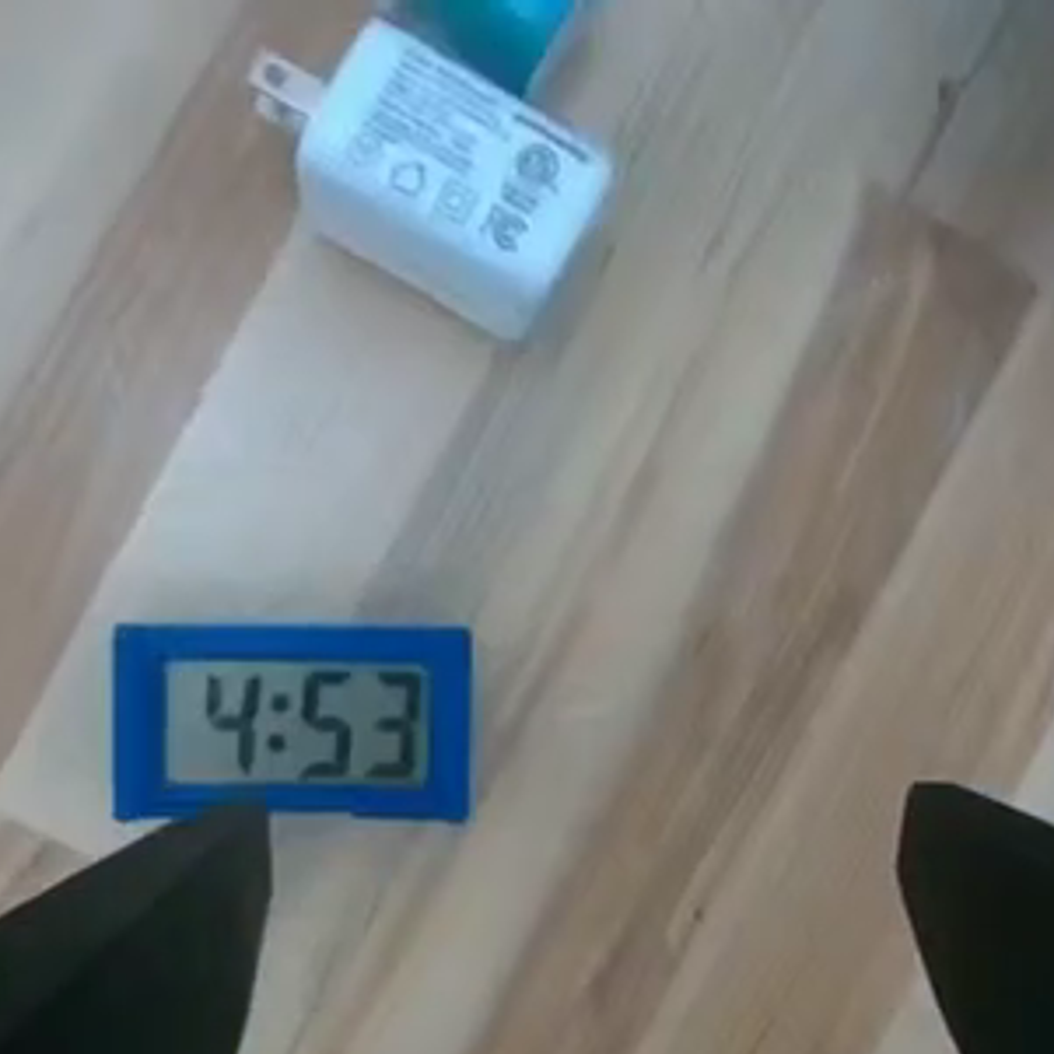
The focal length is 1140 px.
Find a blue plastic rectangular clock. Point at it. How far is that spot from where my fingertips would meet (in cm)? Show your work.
Where the fingertips would meet: at (602, 839), depth ≈ 11.0 cm
Blue plastic rectangular clock: at (306, 719), depth ≈ 20.5 cm
Forward = object depth - fingertip depth = 20.5 - 11.0 = 9.5 cm
Right of the fingertips ≈ -4.5 cm
Down from the fingertips ≈ -0.5 cm
Total distance = √(forward² + right² + down²) = √(9.5² + (-4.5)² + (-0.5)²) = 10.5 cm
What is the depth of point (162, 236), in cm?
21.2
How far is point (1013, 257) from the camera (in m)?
0.227
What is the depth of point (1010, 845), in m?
0.089
